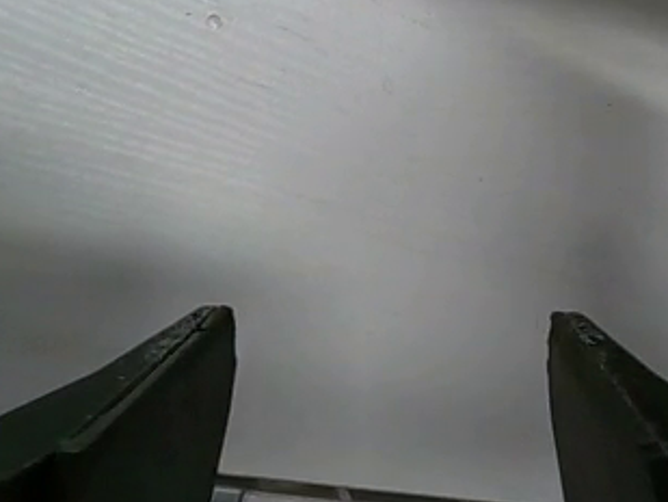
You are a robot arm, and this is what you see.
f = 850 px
1. So how far away from us is the spot at pixel column 247, row 500 in this picture? Roughly is fine.
11 inches
2. Camera distance of the spot at pixel column 161, row 11? Roughly is fine.
9 inches
3. Checking: how far is the spot at pixel column 411, row 485 from my camera right now? Roughly is fine.
12 inches
4. Estimate the distance between the camera and the spot at pixel column 74, row 68. Roughly is fine.
9 inches
5. Distance from camera to the spot at pixel column 44, row 306: does it exceed 22 inches? (yes/no)
no
6. What distance separates the spot at pixel column 247, row 500 from the spot at pixel column 161, row 11? Roughly is fine.
6 inches
